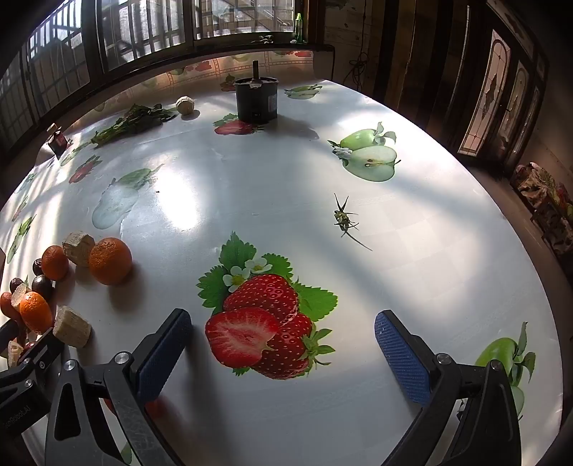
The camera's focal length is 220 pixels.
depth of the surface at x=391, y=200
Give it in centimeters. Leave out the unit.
16.6

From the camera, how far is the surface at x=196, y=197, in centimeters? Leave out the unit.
17.2

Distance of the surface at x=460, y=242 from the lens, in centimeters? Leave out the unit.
12.7

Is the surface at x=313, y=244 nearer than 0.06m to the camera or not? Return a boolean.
false

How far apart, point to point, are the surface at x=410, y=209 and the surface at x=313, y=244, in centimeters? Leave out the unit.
9.1

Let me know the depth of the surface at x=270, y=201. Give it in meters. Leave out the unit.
0.167

